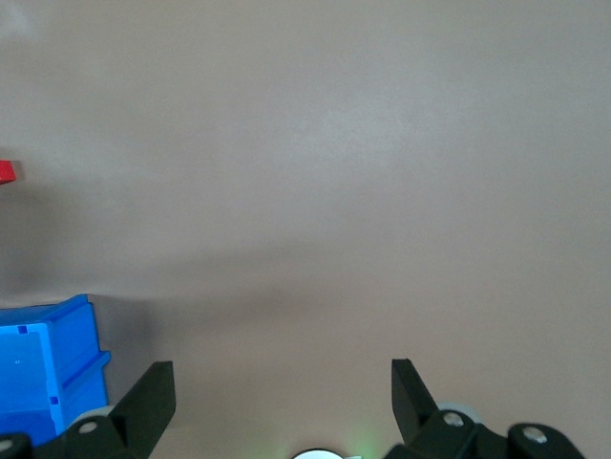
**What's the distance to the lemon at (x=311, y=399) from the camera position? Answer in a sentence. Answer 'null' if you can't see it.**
null

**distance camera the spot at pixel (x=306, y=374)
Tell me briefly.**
Roughly 28.3 inches.

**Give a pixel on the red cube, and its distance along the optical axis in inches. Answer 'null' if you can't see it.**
(x=5, y=172), 25.4 inches

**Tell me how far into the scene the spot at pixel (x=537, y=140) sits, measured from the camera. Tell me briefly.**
Looks like 25.8 inches.

